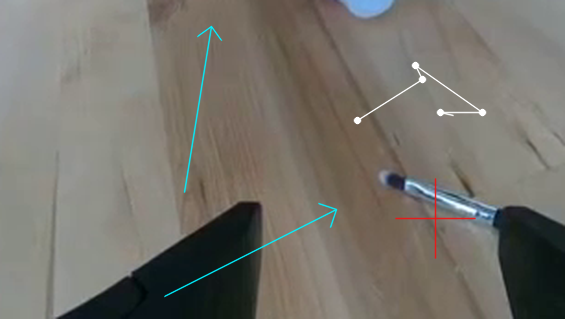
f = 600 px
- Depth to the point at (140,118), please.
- The depth is 9.7 in.
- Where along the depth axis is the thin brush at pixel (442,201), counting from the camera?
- The thin brush at pixel (442,201) sits about 7.4 in away.
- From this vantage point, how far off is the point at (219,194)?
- It's roughly 8.3 in from the lens.
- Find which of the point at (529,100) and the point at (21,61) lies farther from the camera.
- The point at (21,61) is the farther one.
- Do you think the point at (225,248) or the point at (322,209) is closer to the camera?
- The point at (225,248) is in front.
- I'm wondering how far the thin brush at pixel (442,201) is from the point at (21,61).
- Approximately 8.4 in.
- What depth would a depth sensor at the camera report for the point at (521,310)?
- Estimated at 3.7 in.
